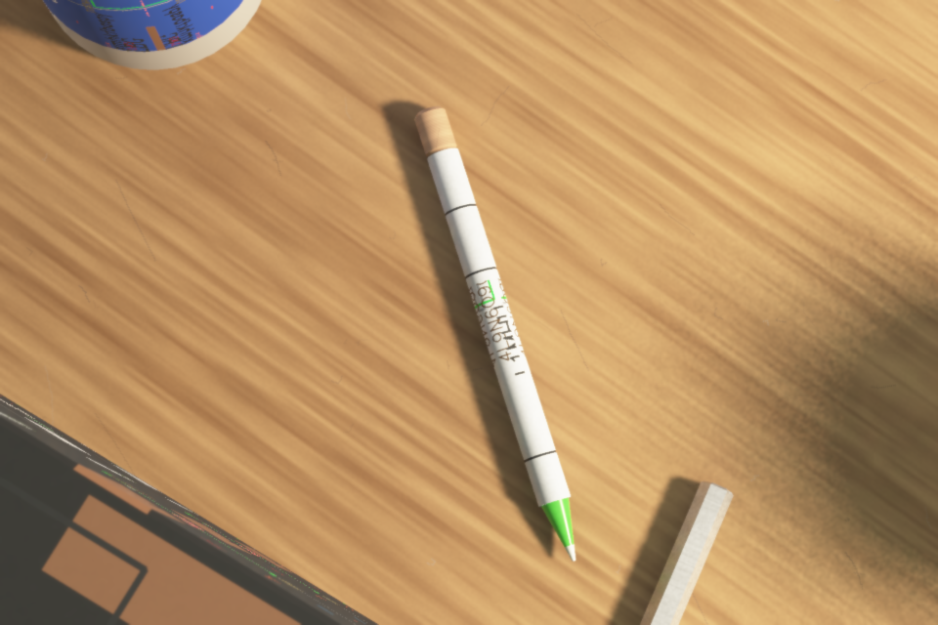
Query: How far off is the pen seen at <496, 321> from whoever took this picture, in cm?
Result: 46.6
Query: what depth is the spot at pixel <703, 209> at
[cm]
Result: 47.8
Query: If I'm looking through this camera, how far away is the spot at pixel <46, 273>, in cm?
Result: 47.5
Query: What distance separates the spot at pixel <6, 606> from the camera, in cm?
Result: 23.9
